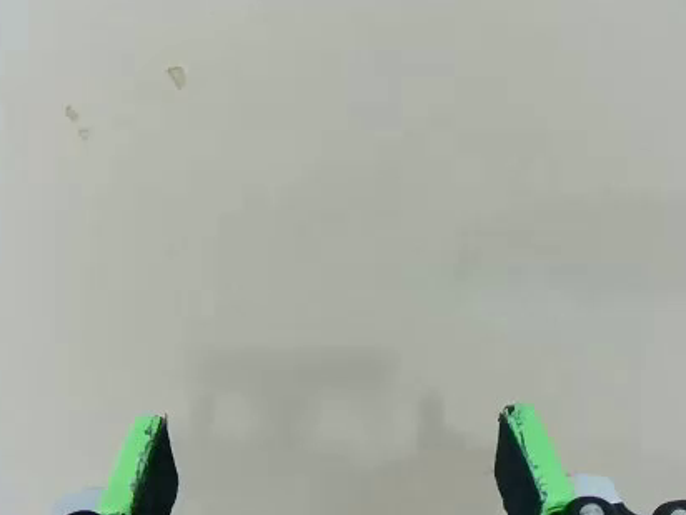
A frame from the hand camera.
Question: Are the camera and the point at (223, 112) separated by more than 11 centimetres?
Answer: yes

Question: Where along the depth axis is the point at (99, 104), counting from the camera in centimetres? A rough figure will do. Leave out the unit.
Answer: 27

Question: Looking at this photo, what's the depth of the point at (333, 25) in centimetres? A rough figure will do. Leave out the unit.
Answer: 27

